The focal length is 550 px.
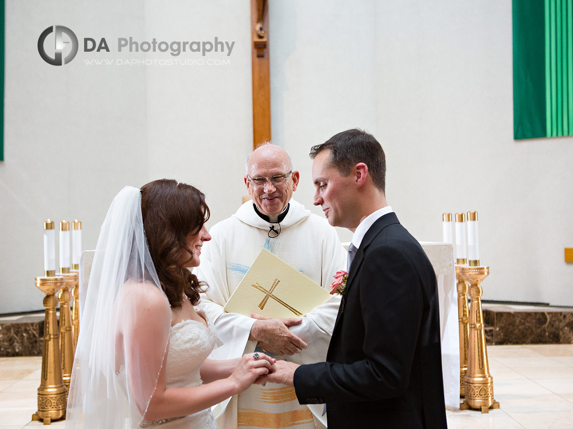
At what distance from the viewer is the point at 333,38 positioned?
303 inches

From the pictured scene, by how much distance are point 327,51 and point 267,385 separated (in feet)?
19.1

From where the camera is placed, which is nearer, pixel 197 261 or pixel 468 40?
pixel 197 261

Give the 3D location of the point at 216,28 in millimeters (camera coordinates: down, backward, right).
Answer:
(-2577, -7615, -964)

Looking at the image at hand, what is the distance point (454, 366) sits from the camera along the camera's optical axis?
174 inches

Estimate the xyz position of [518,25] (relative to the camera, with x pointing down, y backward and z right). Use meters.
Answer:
(-2.56, -7.51, 3.12)

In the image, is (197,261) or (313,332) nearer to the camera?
(197,261)

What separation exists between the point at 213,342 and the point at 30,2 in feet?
23.1

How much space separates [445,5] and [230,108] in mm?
3352

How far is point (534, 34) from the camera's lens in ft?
24.4

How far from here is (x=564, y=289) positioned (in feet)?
23.9

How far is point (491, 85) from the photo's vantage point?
766cm

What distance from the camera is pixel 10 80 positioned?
730 cm

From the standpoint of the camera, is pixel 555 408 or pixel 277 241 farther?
pixel 555 408

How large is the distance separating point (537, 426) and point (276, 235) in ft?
8.50

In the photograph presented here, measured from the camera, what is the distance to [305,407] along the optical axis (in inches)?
110

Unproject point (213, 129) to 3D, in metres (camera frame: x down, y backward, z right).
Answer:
(-1.18, -7.60, -1.01)

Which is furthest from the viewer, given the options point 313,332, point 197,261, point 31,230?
point 31,230

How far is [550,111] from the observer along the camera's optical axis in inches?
289

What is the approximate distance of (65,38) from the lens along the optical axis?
7.46m

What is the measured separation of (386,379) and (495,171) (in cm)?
656

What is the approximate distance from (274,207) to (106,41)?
5.66 metres

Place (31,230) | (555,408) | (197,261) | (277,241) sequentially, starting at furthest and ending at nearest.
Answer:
(31,230), (555,408), (277,241), (197,261)
